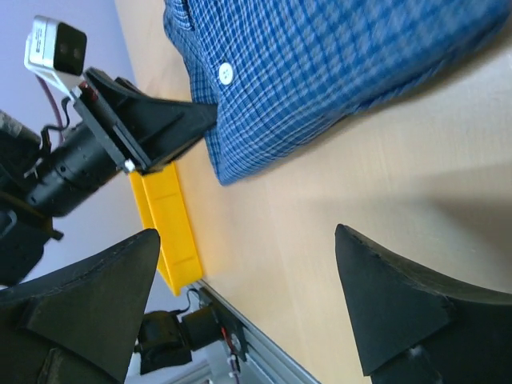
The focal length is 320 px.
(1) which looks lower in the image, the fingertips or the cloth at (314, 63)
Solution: the fingertips
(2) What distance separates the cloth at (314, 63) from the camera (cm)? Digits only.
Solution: 14.4
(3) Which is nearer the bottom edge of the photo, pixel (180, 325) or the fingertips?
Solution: pixel (180, 325)
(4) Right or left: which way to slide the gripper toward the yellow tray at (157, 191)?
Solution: left
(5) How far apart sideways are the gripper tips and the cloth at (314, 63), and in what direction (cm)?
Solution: right: 3.1
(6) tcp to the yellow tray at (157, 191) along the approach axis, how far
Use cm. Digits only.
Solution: 28.2
